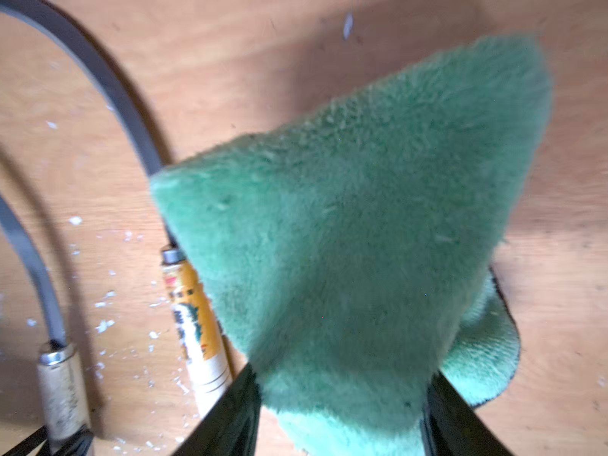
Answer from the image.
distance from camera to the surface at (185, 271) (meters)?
0.158
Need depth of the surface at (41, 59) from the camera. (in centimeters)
16.4
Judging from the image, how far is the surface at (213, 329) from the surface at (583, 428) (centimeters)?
23.2
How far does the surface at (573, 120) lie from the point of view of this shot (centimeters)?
9.8
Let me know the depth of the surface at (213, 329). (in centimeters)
17.3
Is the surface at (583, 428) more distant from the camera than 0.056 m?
Yes
